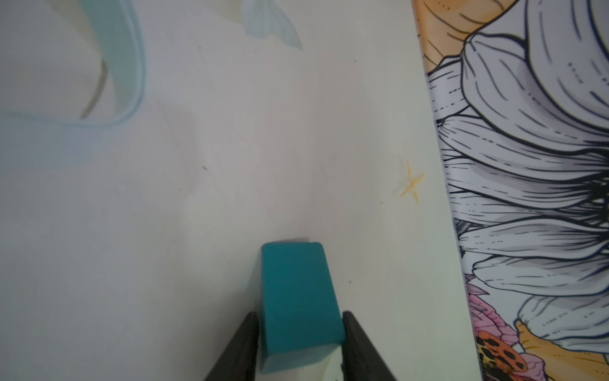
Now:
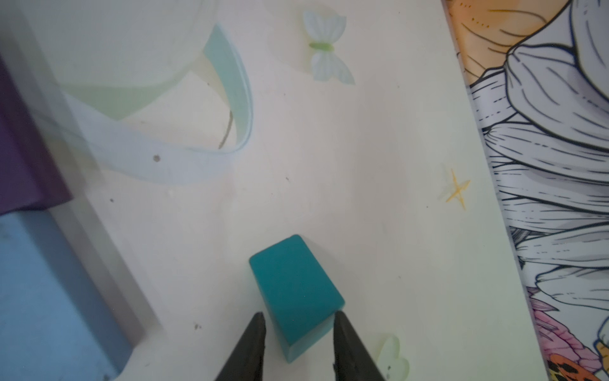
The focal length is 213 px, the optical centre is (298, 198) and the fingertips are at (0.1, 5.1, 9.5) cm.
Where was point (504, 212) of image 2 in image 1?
[451, 205]
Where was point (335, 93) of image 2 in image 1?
[275, 57]
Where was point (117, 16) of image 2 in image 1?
out of view
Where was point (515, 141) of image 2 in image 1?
[466, 135]
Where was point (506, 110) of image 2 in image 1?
[459, 102]
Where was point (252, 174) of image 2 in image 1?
[148, 159]
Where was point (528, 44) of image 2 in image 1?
[485, 32]
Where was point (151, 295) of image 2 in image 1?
out of view
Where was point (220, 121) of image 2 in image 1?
[84, 75]
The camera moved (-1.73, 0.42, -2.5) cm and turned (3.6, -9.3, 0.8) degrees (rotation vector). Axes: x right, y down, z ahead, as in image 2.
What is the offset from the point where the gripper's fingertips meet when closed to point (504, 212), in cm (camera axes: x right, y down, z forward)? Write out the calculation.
Same point in image 1: (451, 205)
Lens distortion: small
Corrected for the turn = (451, 205) rotated by (-3.6, 9.3, -0.8) degrees = (512, 218)
Disparity in x = 512 − 504 = 8 px, too small to triangulate
Depth ≈ 23.5 cm
Right of the camera = (x − centre x) × depth ÷ focal length = (504 − 298) × 23.5 ÷ 213 = 22.7 cm
Down from the camera = (y − centre y) × depth ÷ focal length = (212 − 198) × 23.5 ÷ 213 = 1.5 cm
Offset = (right, down, depth) − fingertips = (22.7, 1.5, 23.5) − (0.1, 5.1, 9.5) = (22.6, -3.6, 14.0) cm
Between the fingers? no
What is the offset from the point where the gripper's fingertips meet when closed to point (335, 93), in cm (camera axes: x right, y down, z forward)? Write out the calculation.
Same point in image 1: (275, 57)
Lens distortion: small
Corrected for the turn = (275, 57) rotated by (-3.6, 9.3, -0.8) degrees = (308, 76)
Disparity in x = 308 − 335 = -27 px
Pixels from centre = 308 − 298 = 10 px
Depth = (focal length × move right − pixels from centre × move ahead) ÷ disparity = (213 × (-1.73) − 10 × (-2.5)) ÷ (-27) = (-368.49 − (-25)) ÷ (-27) = -343.49 ÷ (-27) = 12.7 cm
Right of the camera ≈ 2.2 cm
Down from the camera ≈ -5.8 cm
Offset = (right, down, depth) − fingertips = (2.2, -5.8, 12.7) − (0.1, 5.1, 9.5) = (2.1, -10.9, 3.2) cm
Between the fingers? no
